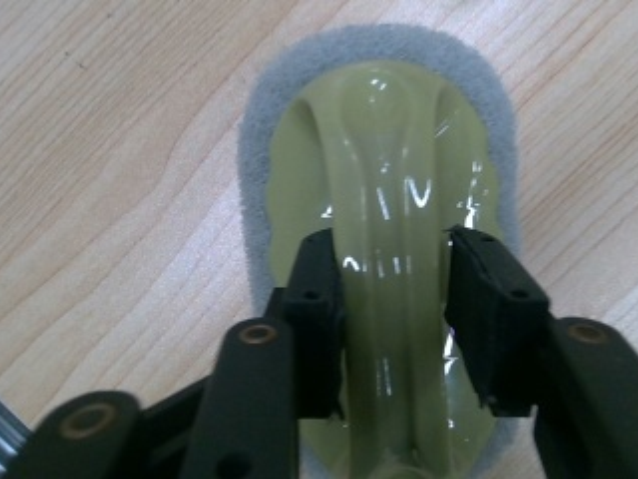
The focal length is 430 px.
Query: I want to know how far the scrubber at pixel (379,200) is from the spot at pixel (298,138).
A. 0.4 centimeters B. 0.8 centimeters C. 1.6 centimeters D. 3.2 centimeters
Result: D
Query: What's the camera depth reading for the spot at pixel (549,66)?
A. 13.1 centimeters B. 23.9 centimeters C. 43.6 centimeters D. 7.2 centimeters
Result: A
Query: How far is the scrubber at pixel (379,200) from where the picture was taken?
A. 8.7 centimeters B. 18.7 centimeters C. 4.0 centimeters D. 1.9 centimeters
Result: A
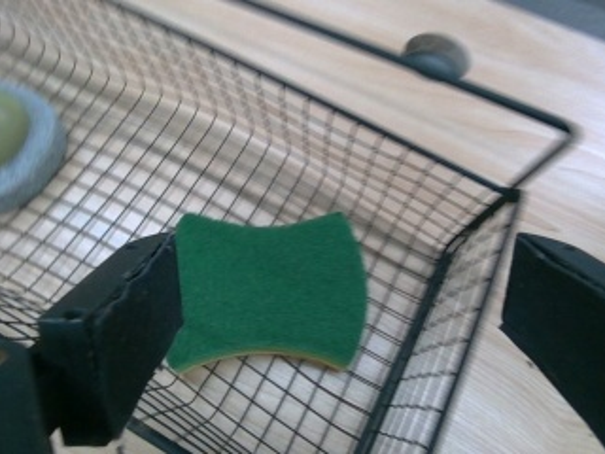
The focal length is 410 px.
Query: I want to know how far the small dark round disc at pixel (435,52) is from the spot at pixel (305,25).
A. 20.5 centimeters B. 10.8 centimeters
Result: A
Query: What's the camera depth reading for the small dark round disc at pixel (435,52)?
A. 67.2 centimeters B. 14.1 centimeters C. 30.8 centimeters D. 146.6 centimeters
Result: C
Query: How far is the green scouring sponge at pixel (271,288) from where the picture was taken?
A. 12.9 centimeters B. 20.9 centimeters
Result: B
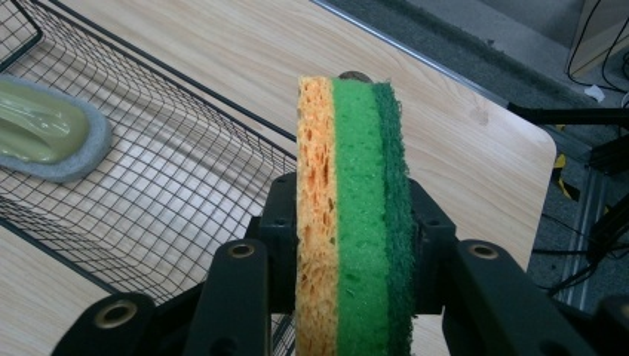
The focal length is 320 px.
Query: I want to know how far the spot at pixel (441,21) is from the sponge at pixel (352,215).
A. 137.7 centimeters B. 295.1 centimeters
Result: A
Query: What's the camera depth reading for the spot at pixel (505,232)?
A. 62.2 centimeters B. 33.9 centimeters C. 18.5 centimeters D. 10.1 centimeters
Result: B
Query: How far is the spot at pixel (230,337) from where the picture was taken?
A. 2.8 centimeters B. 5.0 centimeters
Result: B
